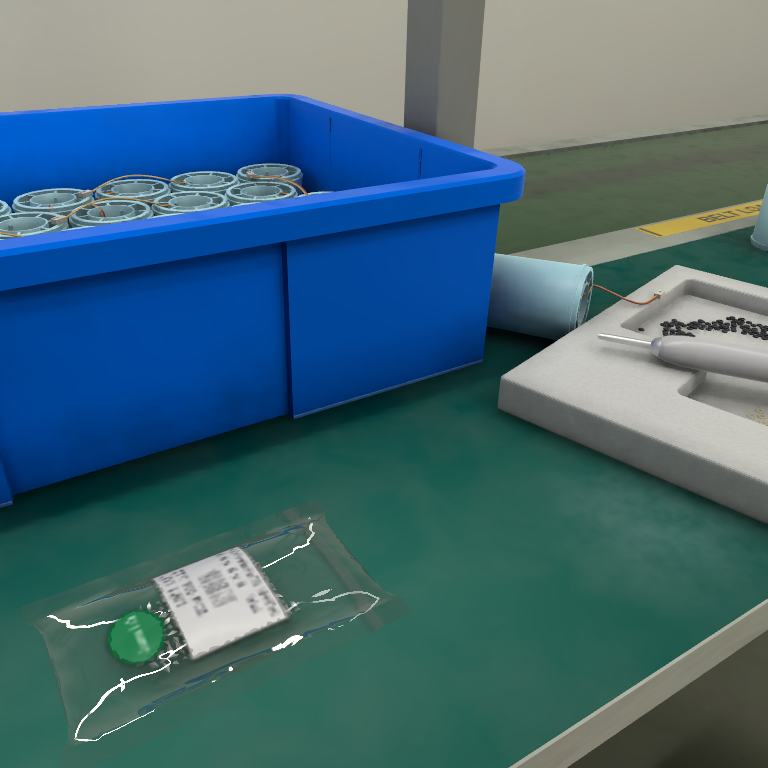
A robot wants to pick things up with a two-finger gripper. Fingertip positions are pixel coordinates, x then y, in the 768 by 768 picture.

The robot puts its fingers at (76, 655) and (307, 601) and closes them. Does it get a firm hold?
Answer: Yes

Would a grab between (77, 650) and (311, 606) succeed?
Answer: Yes

